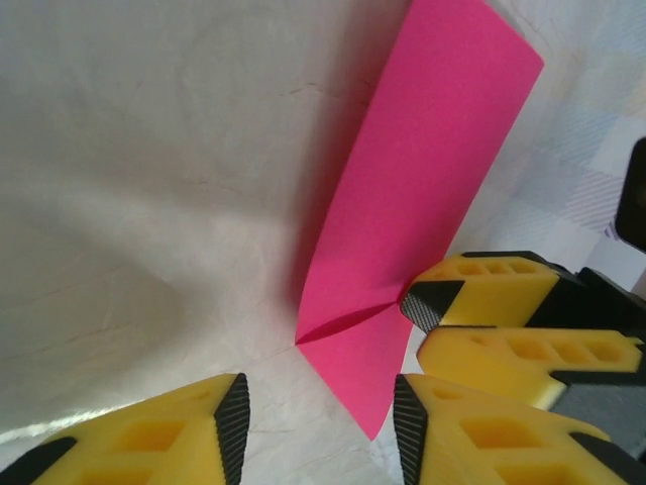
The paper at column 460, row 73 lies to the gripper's right.
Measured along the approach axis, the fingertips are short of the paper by 6.3 cm.
